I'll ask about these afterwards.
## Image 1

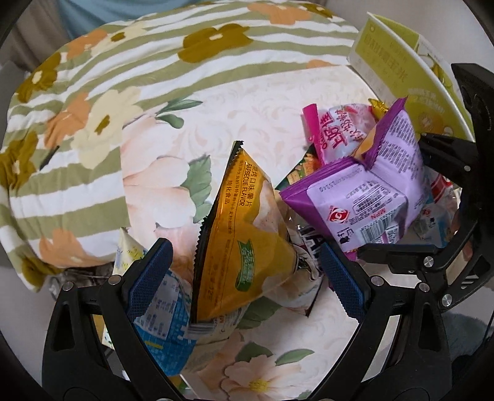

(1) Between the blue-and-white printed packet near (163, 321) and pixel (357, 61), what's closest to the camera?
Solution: The blue-and-white printed packet near (163, 321)
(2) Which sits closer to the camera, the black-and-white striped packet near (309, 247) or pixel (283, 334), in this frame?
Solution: The black-and-white striped packet near (309, 247)
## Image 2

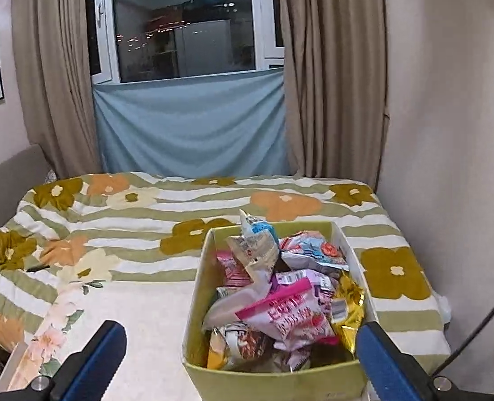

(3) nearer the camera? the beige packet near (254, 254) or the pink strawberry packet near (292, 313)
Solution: The pink strawberry packet
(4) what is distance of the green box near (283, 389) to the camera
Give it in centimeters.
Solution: Around 25.7 cm
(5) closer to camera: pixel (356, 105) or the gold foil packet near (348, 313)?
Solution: The gold foil packet near (348, 313)
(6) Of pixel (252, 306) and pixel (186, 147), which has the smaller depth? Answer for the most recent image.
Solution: Pixel (252, 306)
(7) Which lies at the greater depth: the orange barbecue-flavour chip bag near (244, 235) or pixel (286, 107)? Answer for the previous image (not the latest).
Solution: Pixel (286, 107)
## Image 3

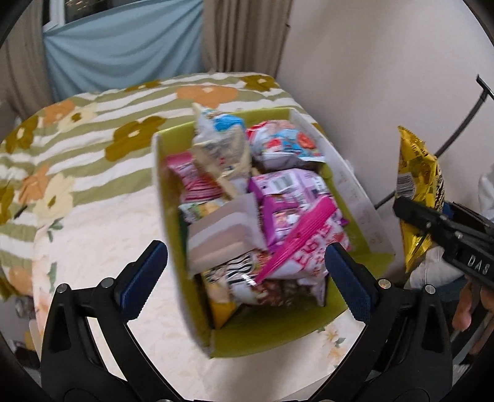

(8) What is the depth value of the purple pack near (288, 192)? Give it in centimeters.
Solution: Around 23.3 cm
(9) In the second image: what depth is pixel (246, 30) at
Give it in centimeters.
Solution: Around 143.9 cm
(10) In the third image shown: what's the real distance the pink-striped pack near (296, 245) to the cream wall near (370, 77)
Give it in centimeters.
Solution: Around 84.6 cm
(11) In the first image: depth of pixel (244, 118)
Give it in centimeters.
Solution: Around 22.1 cm
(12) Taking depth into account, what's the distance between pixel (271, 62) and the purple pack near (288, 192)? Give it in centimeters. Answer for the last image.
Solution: Around 135.4 cm
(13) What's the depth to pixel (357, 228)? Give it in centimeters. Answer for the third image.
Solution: Around 24.8 cm
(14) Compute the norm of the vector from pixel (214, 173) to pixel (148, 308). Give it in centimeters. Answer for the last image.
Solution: Around 23.7 cm
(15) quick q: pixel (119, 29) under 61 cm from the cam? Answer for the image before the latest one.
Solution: No
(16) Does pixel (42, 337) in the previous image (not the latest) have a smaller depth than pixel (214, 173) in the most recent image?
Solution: No
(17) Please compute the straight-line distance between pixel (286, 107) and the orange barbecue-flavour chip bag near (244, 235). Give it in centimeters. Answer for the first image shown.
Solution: Around 18.8 cm
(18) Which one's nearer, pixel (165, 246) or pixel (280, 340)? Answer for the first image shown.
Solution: Pixel (165, 246)
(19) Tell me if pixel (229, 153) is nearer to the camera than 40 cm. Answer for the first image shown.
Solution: Yes
